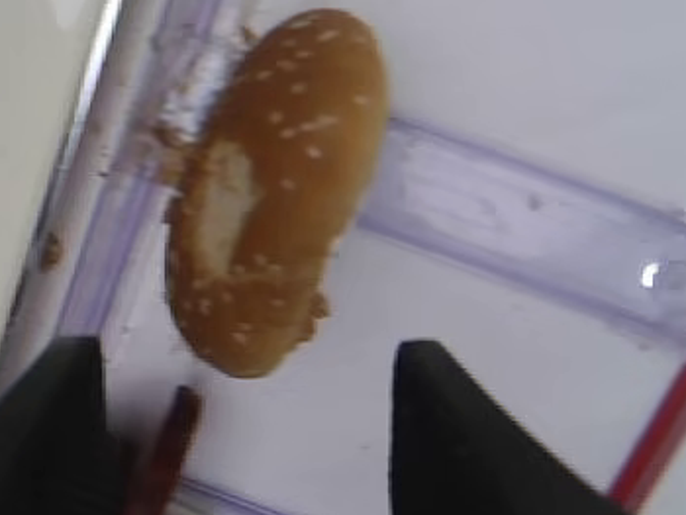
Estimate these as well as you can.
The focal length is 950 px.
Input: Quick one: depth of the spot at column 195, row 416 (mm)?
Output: about 267 mm
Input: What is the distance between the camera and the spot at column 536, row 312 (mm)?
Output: about 277 mm
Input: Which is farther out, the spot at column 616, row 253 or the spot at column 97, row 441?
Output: the spot at column 616, row 253
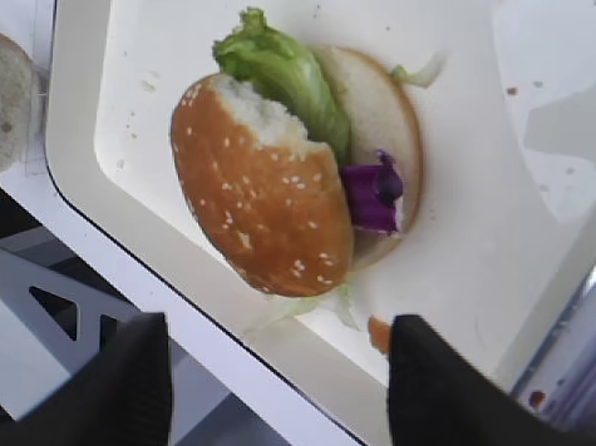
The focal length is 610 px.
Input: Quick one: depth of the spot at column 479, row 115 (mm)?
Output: about 204 mm
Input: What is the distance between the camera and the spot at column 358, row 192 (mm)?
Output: about 191 mm
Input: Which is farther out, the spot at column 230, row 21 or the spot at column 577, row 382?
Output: the spot at column 230, row 21
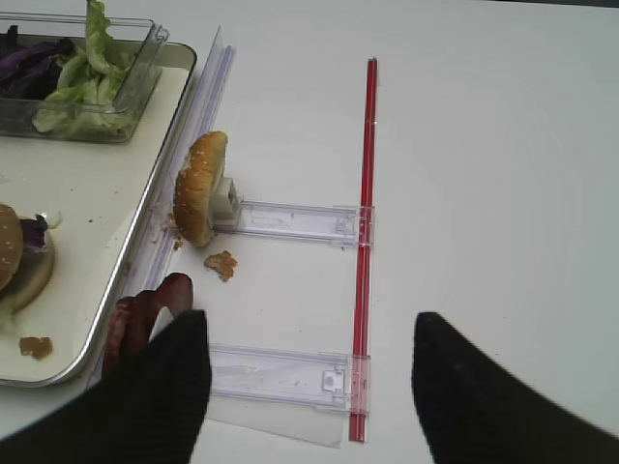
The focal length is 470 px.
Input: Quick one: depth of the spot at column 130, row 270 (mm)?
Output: about 378 mm
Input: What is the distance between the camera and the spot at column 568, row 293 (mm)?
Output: about 367 mm
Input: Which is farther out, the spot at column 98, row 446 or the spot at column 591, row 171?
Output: the spot at column 591, row 171
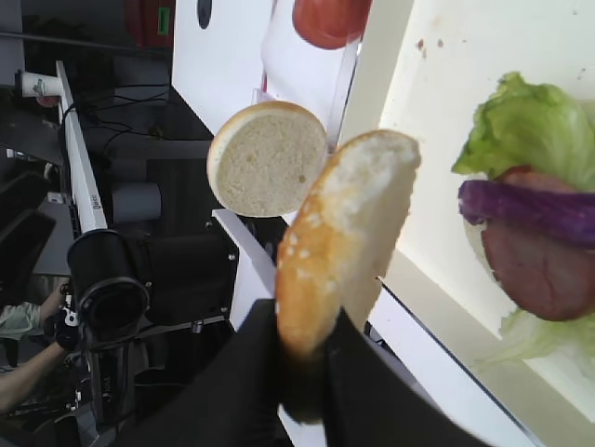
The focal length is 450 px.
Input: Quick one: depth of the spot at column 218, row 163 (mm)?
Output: about 316 mm
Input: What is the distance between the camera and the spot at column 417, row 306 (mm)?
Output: about 257 mm
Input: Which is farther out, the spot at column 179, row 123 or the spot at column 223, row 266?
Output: the spot at column 179, row 123
